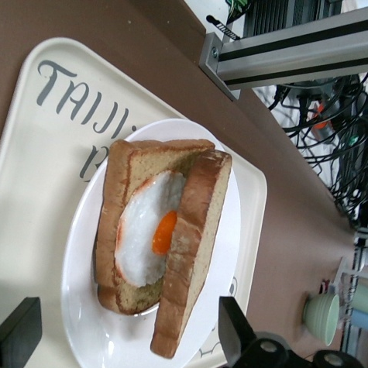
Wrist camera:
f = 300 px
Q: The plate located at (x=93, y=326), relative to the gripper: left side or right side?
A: left
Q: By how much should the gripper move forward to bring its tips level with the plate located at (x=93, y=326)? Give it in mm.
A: 49
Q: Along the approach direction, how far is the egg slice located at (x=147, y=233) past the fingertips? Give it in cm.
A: 4.3
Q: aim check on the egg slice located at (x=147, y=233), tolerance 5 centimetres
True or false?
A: True.
